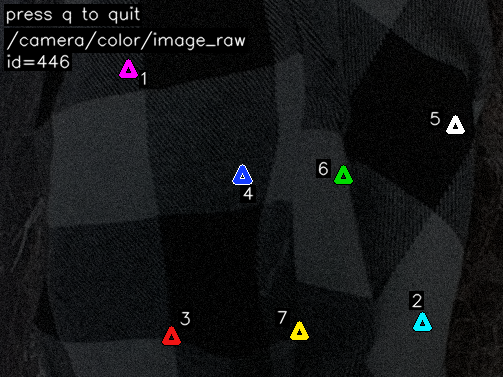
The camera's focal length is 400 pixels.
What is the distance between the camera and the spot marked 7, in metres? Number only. 0.099
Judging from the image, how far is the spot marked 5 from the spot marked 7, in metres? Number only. 0.069
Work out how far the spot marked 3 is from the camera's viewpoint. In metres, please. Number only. 0.115
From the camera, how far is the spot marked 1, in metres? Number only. 0.114
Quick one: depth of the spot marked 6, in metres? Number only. 0.095
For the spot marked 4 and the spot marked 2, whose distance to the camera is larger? spot marked 4
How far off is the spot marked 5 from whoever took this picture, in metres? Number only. 0.099
